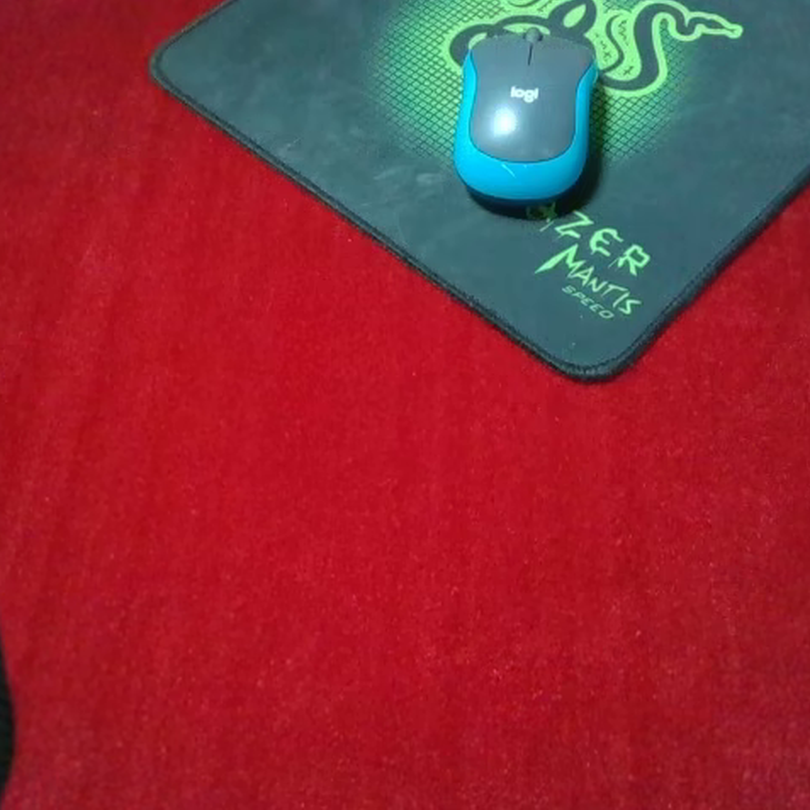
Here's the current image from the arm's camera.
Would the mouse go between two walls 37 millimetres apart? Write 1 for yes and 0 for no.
0
